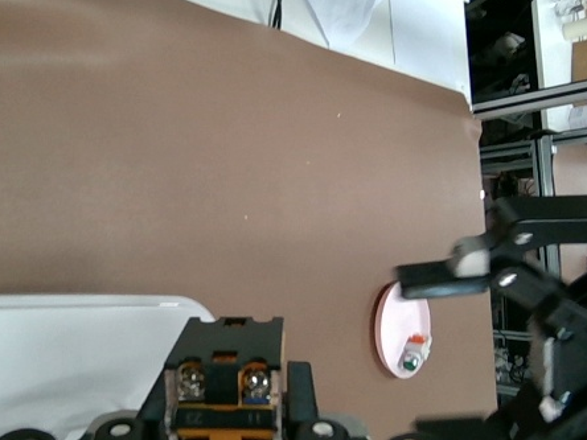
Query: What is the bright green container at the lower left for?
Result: The container at the lower left is white, not green, and the photo doesn't show what it's for.
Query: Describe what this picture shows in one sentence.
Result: A robot workspace with a brown surface is seen from a wrist camera, with a black gripper at the bottom, a white container at the lower left, a pink dish holding a small object, and a black robot arm at the right.
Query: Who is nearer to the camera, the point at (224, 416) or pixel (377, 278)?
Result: point at (224, 416)
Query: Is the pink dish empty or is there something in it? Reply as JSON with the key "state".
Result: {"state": "something in it"}
